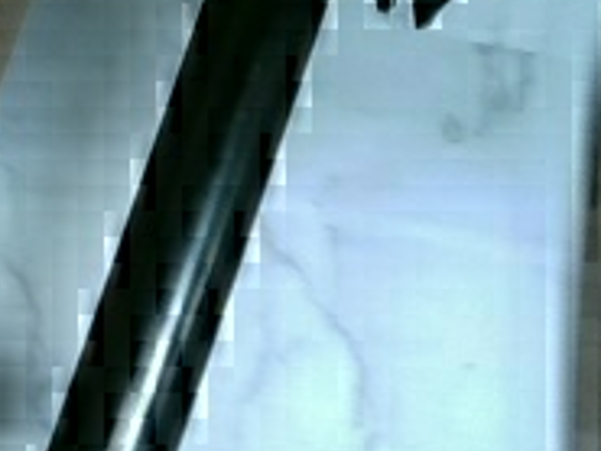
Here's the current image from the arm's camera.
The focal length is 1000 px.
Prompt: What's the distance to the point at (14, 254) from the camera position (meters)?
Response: 0.252 meters

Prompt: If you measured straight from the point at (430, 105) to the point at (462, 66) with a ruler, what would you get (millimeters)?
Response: 14 millimeters

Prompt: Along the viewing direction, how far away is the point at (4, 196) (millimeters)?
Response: 252 millimeters

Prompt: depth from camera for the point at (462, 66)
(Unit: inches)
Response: 10.8 inches

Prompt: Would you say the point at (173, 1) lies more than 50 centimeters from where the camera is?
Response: no

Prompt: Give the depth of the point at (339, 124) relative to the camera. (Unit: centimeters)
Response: 26.9 centimeters

